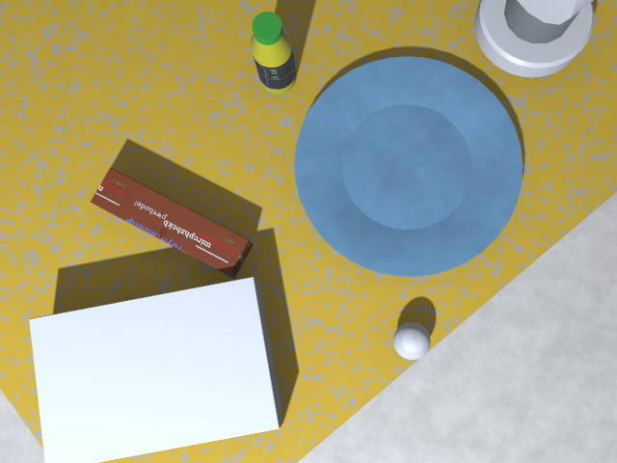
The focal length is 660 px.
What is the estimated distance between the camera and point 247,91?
0.781 m

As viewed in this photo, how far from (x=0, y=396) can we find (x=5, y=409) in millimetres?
34

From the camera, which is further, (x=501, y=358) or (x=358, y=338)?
(x=501, y=358)

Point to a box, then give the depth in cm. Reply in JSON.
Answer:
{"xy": [155, 373], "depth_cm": 67.5}

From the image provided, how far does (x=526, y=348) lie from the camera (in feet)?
5.256

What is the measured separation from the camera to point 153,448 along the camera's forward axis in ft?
2.174

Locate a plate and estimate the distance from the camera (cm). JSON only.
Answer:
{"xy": [408, 166], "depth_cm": 75.4}

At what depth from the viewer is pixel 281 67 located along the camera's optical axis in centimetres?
70.6

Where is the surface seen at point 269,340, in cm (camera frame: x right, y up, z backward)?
(-4.3, -12.0, -72.8)

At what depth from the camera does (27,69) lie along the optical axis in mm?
797

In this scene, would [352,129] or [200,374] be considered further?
[352,129]

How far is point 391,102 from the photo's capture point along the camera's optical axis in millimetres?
766

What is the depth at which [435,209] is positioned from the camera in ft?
2.441

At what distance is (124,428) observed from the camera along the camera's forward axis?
2.188 ft

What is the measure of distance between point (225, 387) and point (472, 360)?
1064 millimetres

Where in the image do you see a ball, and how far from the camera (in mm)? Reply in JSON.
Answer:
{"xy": [412, 340], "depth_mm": 686}

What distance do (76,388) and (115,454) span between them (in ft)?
0.258

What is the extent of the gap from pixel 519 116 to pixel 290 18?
0.295 metres

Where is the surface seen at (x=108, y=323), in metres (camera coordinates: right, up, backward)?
(-0.209, -0.096, -0.685)

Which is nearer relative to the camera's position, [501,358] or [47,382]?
[47,382]
